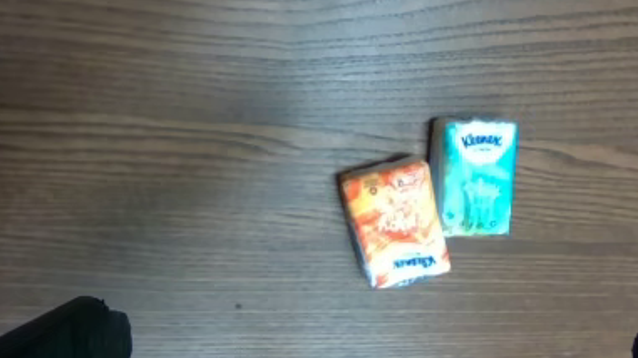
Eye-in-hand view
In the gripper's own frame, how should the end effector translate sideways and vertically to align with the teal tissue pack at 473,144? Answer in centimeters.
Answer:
right: 5.9 cm / down: 7.8 cm
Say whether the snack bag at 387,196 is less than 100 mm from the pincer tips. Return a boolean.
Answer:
false
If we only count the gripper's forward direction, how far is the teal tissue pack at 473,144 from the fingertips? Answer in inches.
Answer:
about 9.0 in
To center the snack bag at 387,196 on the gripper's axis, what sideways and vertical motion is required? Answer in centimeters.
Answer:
right: 0.6 cm / down: 10.1 cm
